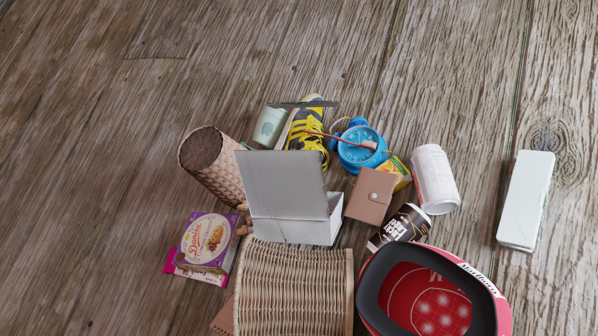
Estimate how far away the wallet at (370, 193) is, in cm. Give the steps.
Edge pixels: (379, 170), (361, 221)
Physical size across the view ~ 11.7 cm
Size in pixels = sqrt((379 - 361)**2 + (221 - 170)**2) = 54 px
Focal length ~ 430 px
Depth = focal length * physical size / size in pixels = 430 * 11.7 / 54 = 93.2 cm
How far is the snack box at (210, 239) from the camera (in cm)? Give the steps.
Edge pixels: (176, 248), (237, 248)
Physical size across the view ~ 14.9 cm
Size in pixels = 237 - 176 = 61 px
Depth = focal length * physical size / size in pixels = 430 * 14.9 / 61 = 105.0 cm
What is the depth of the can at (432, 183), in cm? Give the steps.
Edge pixels: (422, 144), (444, 214)
Physical size across the view ~ 15.1 cm
Size in pixels = sqrt((444 - 422)**2 + (214 - 144)**2) = 73 px
Depth = focal length * physical size / size in pixels = 430 * 15.1 / 73 = 88.9 cm
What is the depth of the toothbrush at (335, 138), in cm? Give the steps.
Edge pixels: (301, 129), (375, 149)
Physical size across the view ~ 17.6 cm
Size in pixels = sqrt((375 - 301)**2 + (149 - 129)**2) = 77 px
Depth = focal length * physical size / size in pixels = 430 * 17.6 / 77 = 98.3 cm
